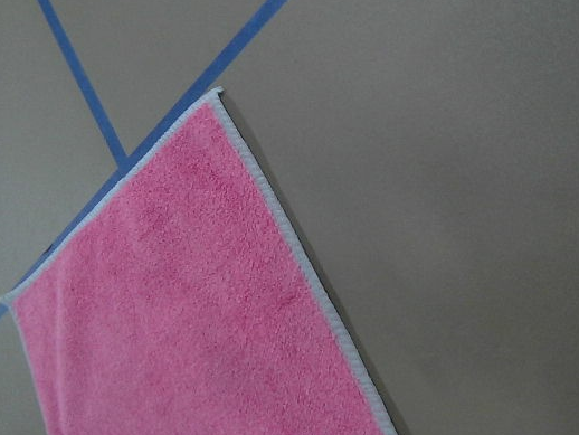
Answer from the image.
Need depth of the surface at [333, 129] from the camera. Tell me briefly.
The depth is 255 millimetres.
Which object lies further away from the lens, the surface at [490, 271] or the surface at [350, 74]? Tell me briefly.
The surface at [350, 74].
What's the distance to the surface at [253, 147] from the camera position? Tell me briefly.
Maybe 282 millimetres.
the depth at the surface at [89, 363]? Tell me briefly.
339 millimetres, roughly.
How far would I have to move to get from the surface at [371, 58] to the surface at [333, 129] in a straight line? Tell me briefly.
Close to 38 millimetres.
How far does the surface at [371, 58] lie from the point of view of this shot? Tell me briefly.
The depth is 245 millimetres.
